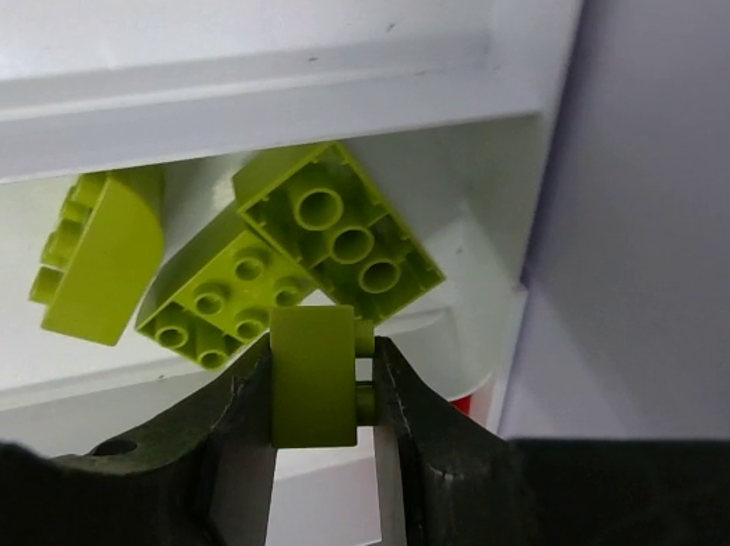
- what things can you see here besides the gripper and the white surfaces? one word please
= bricks
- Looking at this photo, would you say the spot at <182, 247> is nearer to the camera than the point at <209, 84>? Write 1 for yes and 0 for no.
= 0
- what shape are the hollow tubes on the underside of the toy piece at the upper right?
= they're round, like little open cylinders.
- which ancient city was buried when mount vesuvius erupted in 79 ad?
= pompeii
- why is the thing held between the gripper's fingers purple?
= it's not purple, it's a yellowish green.
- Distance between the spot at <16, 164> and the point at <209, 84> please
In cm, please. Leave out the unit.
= 5.0
